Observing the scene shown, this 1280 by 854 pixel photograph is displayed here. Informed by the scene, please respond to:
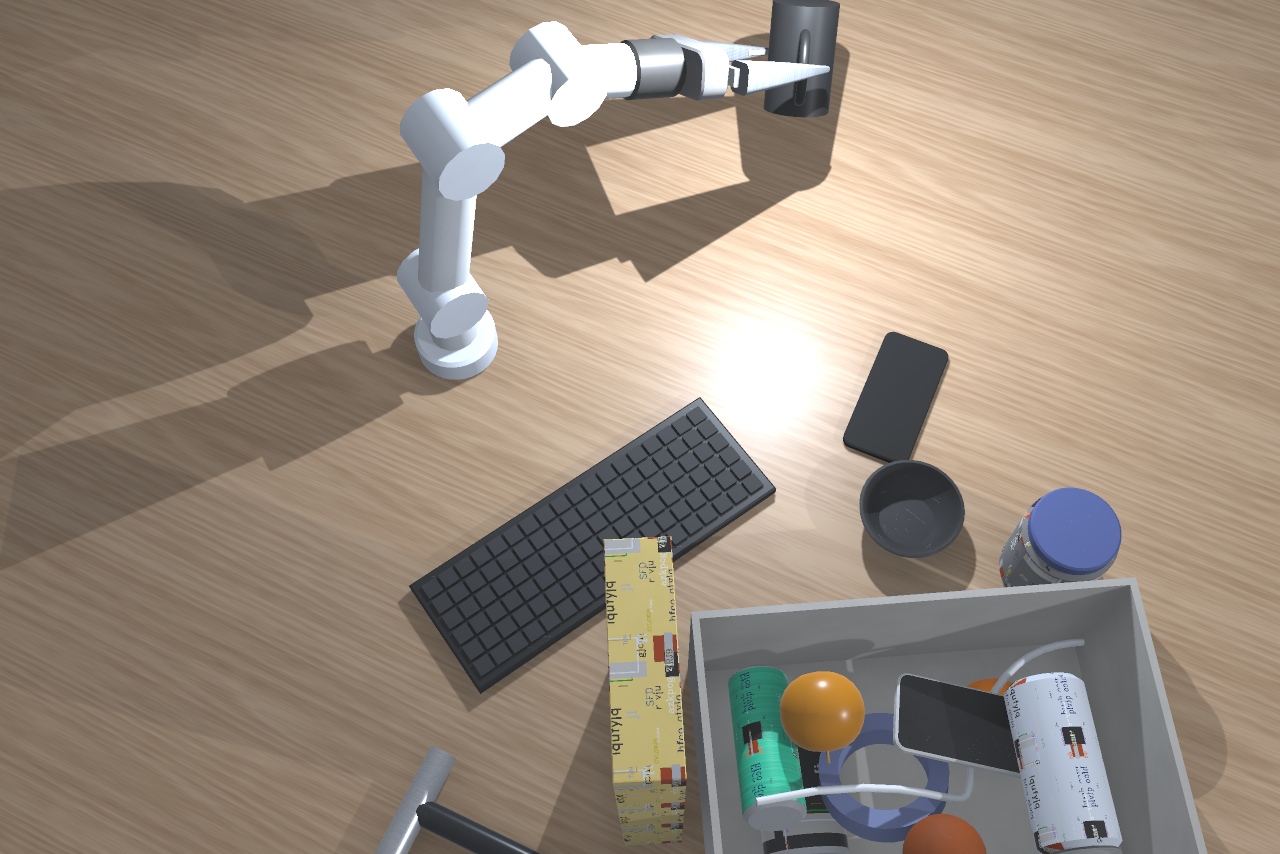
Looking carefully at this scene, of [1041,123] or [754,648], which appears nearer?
[754,648]

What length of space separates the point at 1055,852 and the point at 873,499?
406mm

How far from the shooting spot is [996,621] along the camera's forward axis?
1.159m

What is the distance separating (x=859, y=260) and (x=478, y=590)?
1.845 ft

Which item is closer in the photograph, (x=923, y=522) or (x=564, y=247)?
(x=923, y=522)

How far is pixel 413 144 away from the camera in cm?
111.8

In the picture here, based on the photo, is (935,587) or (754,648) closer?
(754,648)

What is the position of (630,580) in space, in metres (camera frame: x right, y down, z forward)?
(-0.007, 0.116, 0.967)

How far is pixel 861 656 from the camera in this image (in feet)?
4.035

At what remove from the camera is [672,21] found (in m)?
1.601

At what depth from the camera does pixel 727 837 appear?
1.167 m

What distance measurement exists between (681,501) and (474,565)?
21.6 centimetres

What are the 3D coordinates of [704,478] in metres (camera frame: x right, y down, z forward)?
(0.066, 0.052, 1.308)

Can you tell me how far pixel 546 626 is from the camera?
124.2 centimetres

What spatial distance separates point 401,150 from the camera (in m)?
1.520

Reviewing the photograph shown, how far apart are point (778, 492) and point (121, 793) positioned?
27.28 inches

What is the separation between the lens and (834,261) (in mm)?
1441
